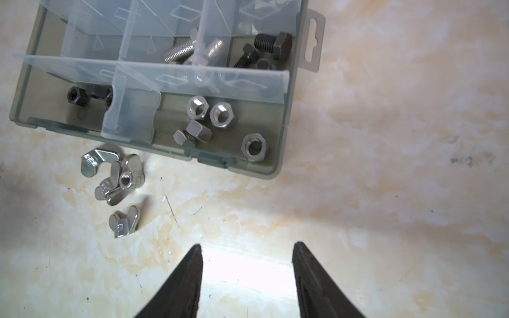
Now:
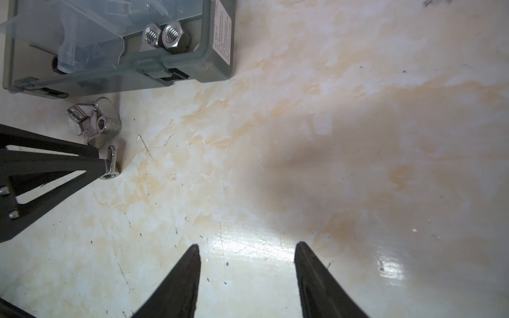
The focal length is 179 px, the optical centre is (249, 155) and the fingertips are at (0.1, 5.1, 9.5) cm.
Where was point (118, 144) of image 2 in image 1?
[139, 200]
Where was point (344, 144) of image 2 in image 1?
[376, 260]
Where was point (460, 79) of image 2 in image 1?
[474, 230]
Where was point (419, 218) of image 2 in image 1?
out of view
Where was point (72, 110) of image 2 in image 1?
[91, 156]
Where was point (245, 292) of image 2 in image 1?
out of view
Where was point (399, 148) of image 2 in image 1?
[423, 275]
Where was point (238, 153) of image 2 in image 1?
[275, 243]
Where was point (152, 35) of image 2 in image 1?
[198, 108]
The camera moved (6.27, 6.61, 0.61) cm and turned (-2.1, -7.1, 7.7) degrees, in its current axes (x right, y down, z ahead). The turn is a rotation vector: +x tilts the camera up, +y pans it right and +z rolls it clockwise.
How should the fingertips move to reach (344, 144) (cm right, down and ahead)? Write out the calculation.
Match in image 1: (376, 260)
Lens distortion: small, but non-square pixels can throw off triangulation
Depth ≈ 12.7 cm
Right of the camera = (x - centre x) * depth / focal length = (344 - 249) * 12.7 / 179 = 6.7 cm
Down from the camera = (y - centre y) * depth / focal length = (144 - 155) * 12.7 / 179 = -0.8 cm
From the fingertips = (right, down, depth) - fingertips = (6.7, -0.8, 12.7) - (0.1, 5.1, 9.5) = (6.6, -5.9, 3.2) cm
Between the fingers? no
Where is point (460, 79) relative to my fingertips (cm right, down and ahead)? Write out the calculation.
Match in image 1: (474, 230)
Lens distortion: small, but non-square pixels can throw off triangulation
Depth ≈ 10.6 cm
Right of the camera ≈ 12.6 cm
Down from the camera ≈ -4.2 cm
From the fingertips = (right, down, depth) - fingertips = (12.6, -4.2, 10.6) - (0.1, 5.1, 9.5) = (12.5, -9.3, 1.1) cm
Between the fingers? no
